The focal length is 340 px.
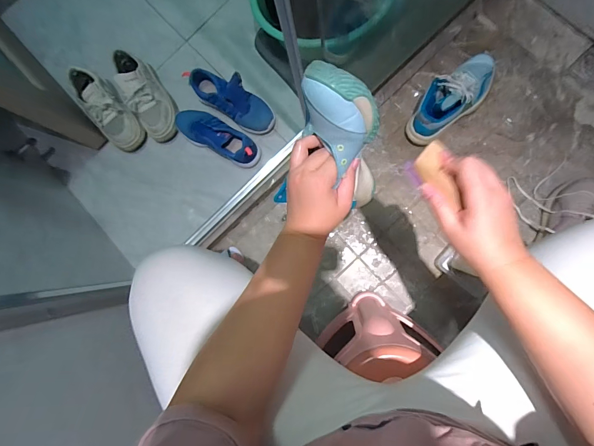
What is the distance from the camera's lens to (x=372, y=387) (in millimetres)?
490

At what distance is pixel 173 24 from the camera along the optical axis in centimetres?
107.4

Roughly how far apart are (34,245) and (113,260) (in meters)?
0.240

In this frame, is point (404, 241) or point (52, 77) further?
point (52, 77)

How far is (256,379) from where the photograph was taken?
1.197 feet

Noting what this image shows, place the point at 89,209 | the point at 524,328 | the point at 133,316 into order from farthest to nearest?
the point at 89,209 > the point at 133,316 > the point at 524,328

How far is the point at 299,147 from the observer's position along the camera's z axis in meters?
0.423

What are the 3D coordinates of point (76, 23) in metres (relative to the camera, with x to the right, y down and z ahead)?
(-0.734, -0.664, 1.124)

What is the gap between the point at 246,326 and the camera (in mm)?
365

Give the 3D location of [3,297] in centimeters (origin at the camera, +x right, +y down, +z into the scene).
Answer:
(-50.4, 12.8, 58.1)

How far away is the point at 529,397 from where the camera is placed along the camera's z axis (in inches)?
15.96

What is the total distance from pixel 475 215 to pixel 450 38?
84.8cm

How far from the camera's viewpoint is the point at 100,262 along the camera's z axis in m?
1.003

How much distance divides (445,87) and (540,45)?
1.171 ft

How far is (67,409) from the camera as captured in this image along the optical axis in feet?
1.749

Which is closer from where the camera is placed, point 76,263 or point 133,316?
point 133,316

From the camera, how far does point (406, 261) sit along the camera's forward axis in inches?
36.74

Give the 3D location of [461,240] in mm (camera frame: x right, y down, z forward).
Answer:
(183, 20, 376)

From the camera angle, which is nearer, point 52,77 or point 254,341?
point 254,341

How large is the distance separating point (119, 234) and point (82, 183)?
0.207m

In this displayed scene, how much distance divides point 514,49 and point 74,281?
1386 millimetres

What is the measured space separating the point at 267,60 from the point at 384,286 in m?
0.747

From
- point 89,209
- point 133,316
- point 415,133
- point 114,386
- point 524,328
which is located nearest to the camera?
point 524,328
